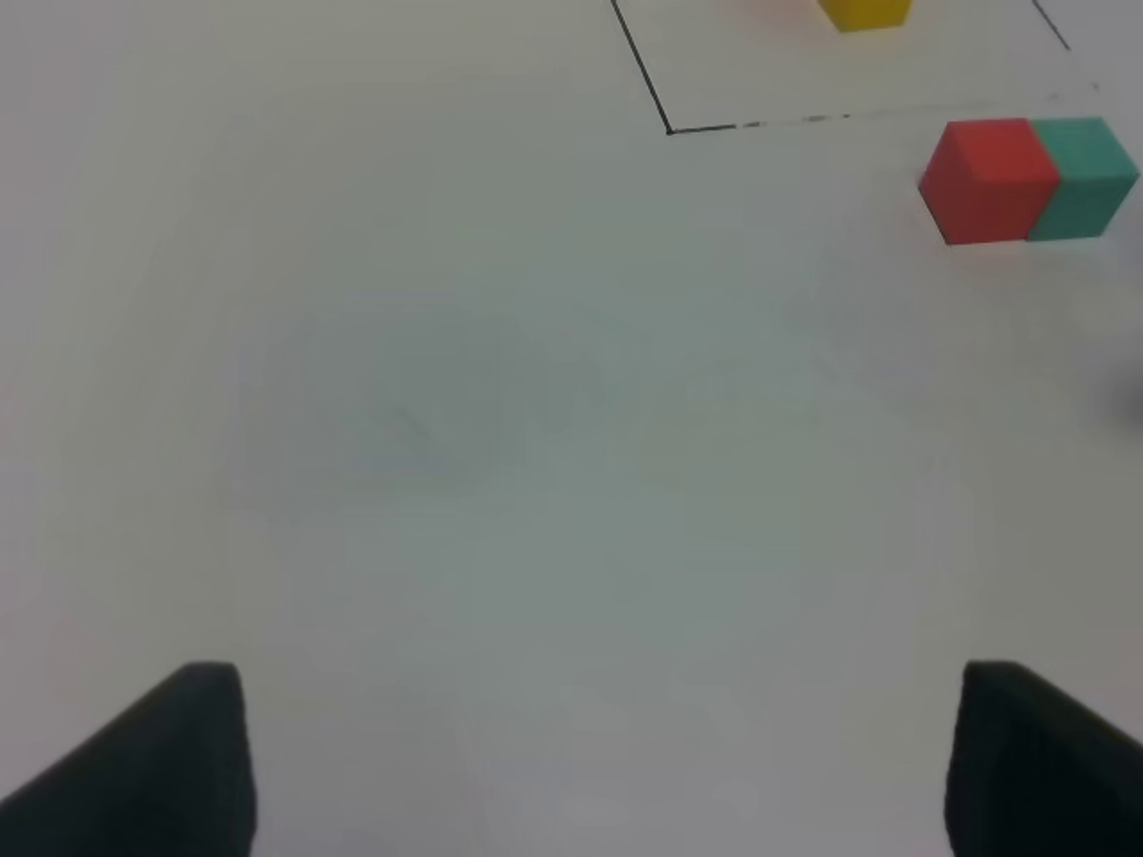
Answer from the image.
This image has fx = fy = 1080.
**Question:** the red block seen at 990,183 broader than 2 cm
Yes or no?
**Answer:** Yes

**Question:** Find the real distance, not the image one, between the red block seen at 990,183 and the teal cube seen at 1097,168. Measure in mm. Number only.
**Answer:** 48

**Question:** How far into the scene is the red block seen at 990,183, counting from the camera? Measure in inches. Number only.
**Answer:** 17.9

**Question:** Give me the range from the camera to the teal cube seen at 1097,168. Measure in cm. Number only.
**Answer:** 46.0

